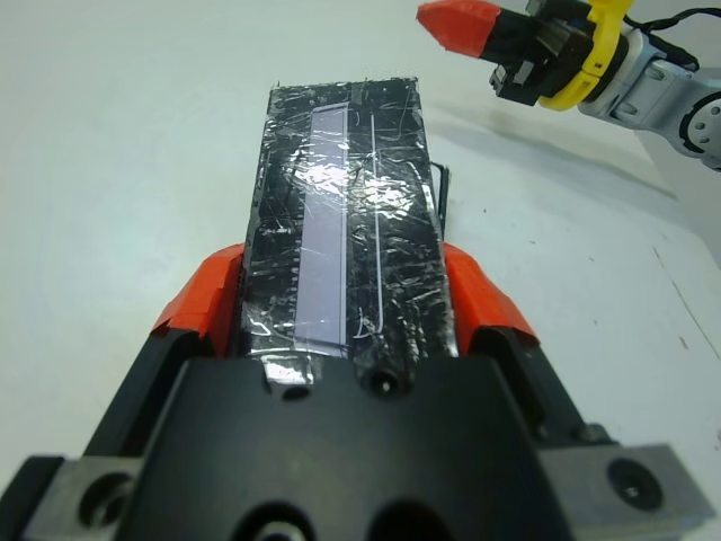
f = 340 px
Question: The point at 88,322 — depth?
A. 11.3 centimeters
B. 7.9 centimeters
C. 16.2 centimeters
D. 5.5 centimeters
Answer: A

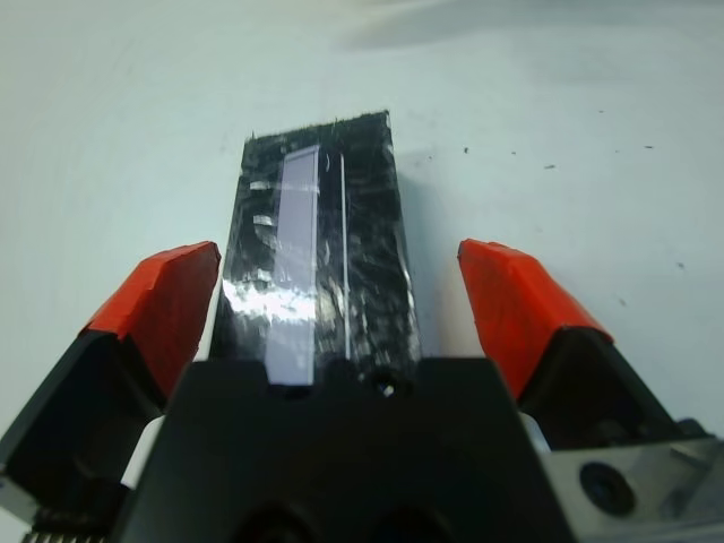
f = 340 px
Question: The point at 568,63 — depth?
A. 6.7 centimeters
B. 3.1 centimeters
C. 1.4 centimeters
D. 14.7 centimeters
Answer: D

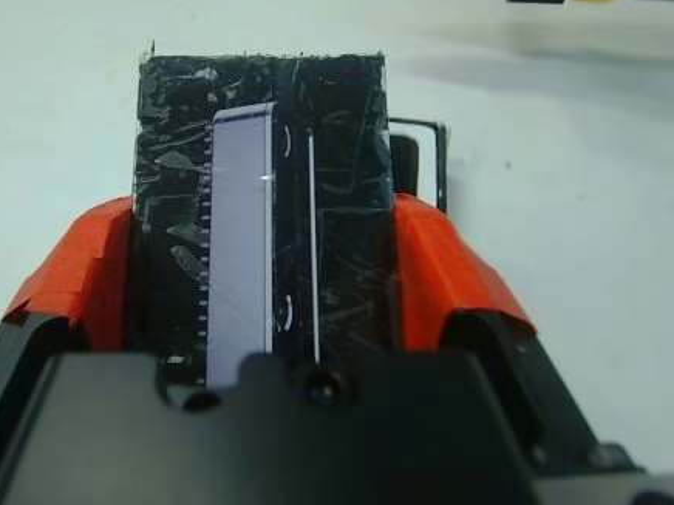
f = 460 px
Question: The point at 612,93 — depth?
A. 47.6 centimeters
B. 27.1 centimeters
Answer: B

